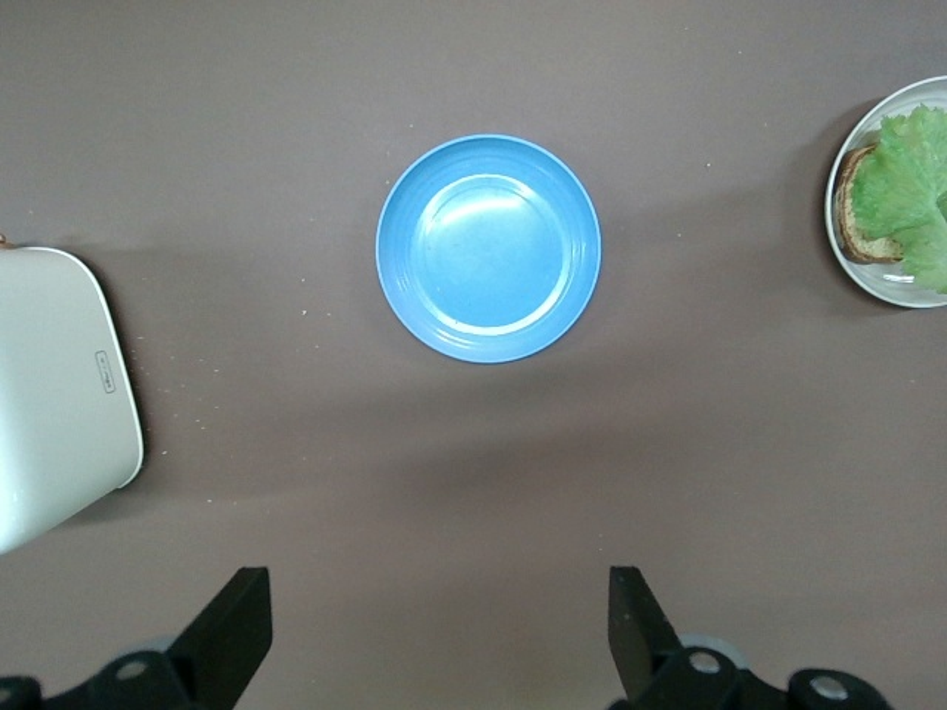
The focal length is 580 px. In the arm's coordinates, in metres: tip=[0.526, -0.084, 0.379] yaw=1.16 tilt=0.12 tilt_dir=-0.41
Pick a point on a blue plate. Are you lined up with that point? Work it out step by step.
Blue plate: pixel (489, 250)
Going straight down, the gripper lands at: (466, 344)
Gap right in the image: about 0.022 m
Gap up in the image: about 0.085 m
Image right, in the arm's axes = (cos(yaw), sin(yaw)) = (cos(1.16), sin(1.16)) = (0.399, 0.917)
Image up, in the arm's axes = (-sin(yaw), cos(yaw)) = (-0.917, 0.399)
Move = gap right * image right + gap up * image up = 0.022 * (0.399, 0.917) + 0.085 * (-0.917, 0.399) = (-0.069, 0.054) m
New position = tip + move = (0.526, -0.084) + (-0.069, 0.054) = (0.457, -0.030) m
Distance to move = sqrt((-0.069)^2 + 0.054^2) = 0.088 m
Lined up (within 0.02 m)? 0.088 >= 0.02, so no
